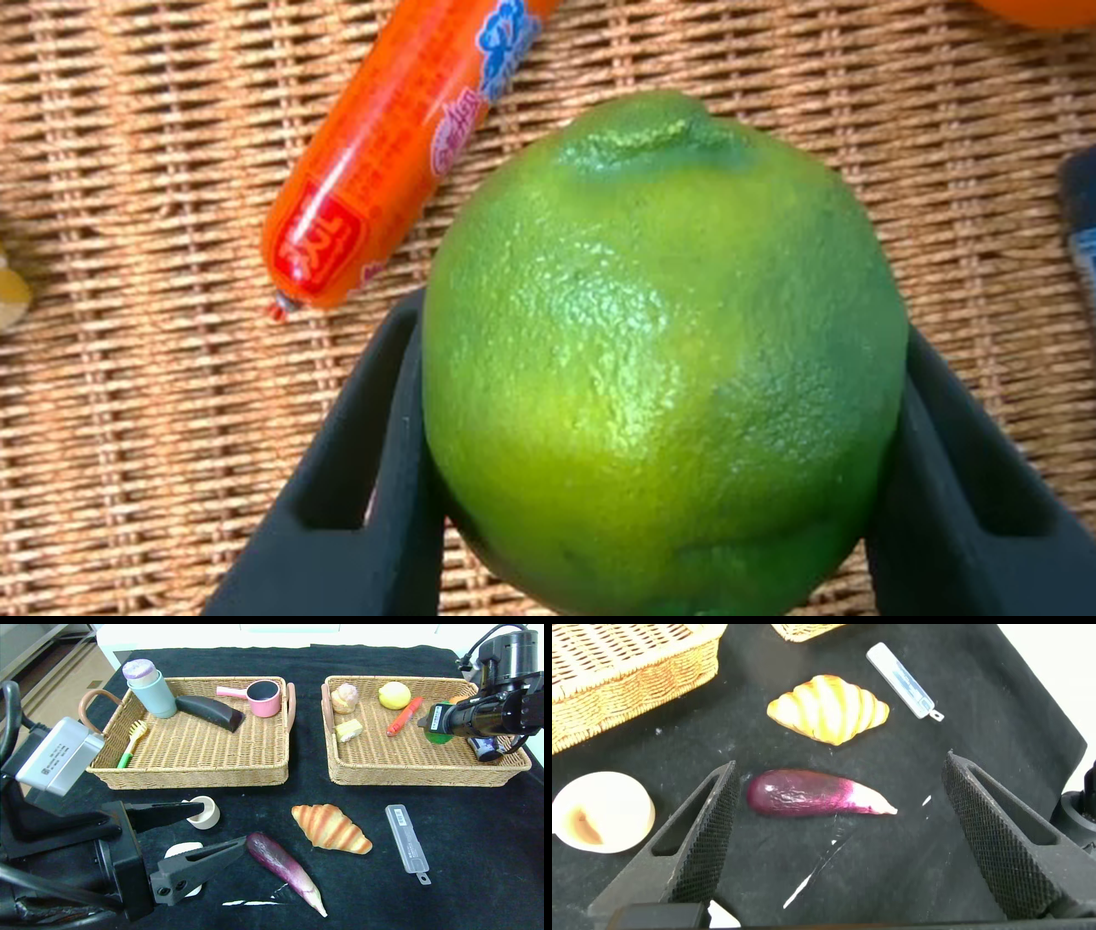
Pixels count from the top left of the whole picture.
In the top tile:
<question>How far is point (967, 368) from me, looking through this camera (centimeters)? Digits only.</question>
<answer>17.9</answer>
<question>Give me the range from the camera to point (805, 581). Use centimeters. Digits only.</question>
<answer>9.0</answer>
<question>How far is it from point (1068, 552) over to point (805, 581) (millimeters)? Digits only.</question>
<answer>30</answer>
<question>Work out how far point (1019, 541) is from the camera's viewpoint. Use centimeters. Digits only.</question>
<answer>7.8</answer>
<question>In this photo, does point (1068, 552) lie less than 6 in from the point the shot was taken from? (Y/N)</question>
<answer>Y</answer>
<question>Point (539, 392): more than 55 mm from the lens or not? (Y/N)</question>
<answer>Y</answer>
